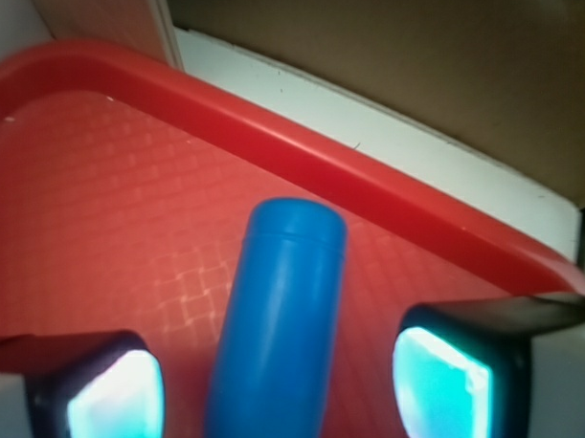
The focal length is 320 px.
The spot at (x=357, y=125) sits 16 cm from the camera.
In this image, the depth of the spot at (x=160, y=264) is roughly 12 cm.
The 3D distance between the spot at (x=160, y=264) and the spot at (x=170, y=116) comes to 7 cm.
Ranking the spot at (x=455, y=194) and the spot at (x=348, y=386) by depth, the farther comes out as the spot at (x=455, y=194).
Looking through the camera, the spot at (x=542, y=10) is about 9 cm away.
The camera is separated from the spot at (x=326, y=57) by 15 cm.
